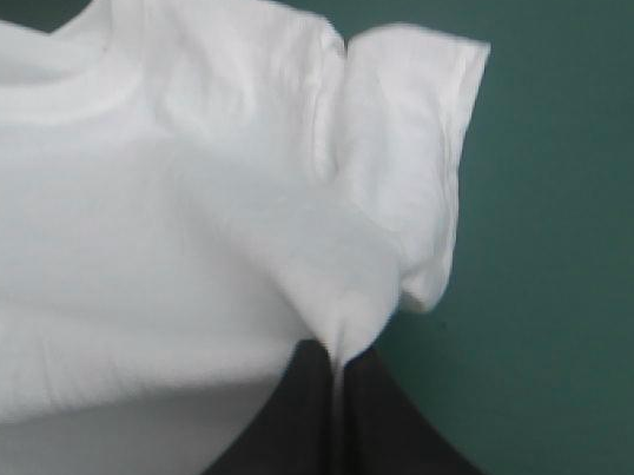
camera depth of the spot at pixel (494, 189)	0.301 m
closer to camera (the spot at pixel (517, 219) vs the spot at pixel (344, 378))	the spot at pixel (344, 378)
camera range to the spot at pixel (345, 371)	0.104 m
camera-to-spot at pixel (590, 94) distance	0.301 m
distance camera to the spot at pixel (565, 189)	0.298 m
